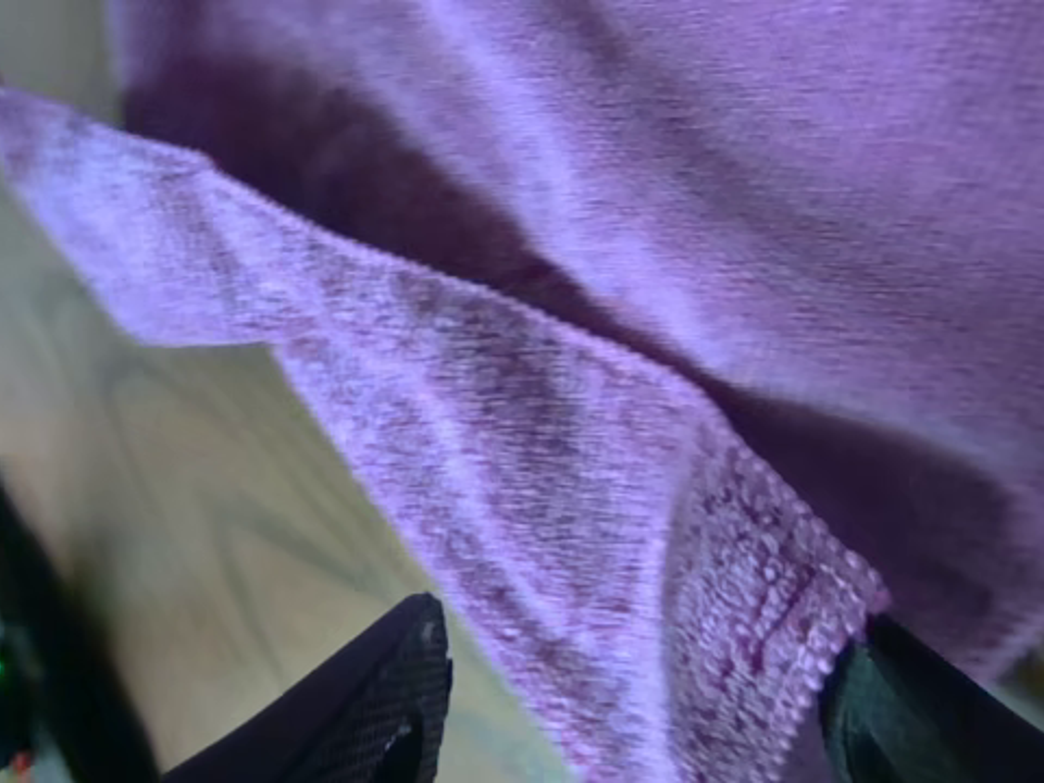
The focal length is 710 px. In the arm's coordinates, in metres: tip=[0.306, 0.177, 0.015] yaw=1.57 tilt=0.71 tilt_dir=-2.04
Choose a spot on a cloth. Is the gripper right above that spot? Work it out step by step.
Cloth: pixel (588, 479)
Where the gripper would land: (685, 608)
Gap right in the image ≈ -0.023 m
Gap up in the image ≈ 0.015 m
Image right, in the arm's axes = (cos(yaw), sin(yaw)) = (cos(1.57), sin(1.57)) = (0.001, 1.000)
Image up, in the arm's axes = (-sin(yaw), cos(yaw)) = (-1.000, 0.001)
Move = gap right × image right + gap up × image up = -0.023 × (0.001, 1.000) + 0.015 × (-1.000, 0.001) = (-0.015, -0.023) m
Target = tip + move = (0.306, 0.177) + (-0.015, -0.023) = (0.291, 0.154) m
Length of the move = √((-0.015)² + (-0.023)²) = 0.027 m
Lined up (within 0.02 m)? 0.027 ≥ 0.02, so no
